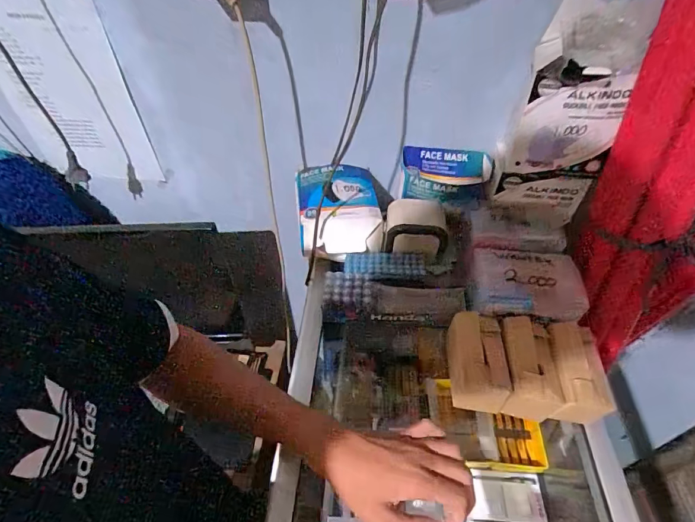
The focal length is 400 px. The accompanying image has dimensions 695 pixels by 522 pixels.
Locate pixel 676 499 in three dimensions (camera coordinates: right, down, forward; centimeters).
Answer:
(63.1, 45.7, 76.9)

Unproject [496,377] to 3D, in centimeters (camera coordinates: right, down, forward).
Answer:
(16.5, 12.9, 44.2)

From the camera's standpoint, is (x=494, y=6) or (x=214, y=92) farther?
(x=214, y=92)

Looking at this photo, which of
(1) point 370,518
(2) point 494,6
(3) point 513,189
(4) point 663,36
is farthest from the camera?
(3) point 513,189

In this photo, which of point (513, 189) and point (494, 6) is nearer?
point (494, 6)

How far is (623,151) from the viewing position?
1.662ft

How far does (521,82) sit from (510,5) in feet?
0.83

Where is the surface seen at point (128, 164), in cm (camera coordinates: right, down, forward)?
(-37.6, -16.7, 68.9)

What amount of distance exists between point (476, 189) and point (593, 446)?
84.4 cm

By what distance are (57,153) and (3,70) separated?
0.14 metres

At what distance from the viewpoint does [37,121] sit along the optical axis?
2.112 ft

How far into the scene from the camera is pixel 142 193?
2.408 feet

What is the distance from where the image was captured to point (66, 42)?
1.772 feet

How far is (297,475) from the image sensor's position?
423 millimetres

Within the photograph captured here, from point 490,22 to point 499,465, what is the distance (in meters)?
0.63

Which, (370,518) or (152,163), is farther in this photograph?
(152,163)

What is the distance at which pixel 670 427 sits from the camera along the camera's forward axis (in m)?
0.98

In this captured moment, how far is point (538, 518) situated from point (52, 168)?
0.95 meters

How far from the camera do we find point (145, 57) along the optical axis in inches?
21.61

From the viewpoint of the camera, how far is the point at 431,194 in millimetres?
594

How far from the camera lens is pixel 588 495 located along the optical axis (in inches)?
22.70

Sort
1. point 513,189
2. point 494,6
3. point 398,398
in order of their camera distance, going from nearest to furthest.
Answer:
1. point 494,6
2. point 513,189
3. point 398,398

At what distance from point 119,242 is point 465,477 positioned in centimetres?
55.9
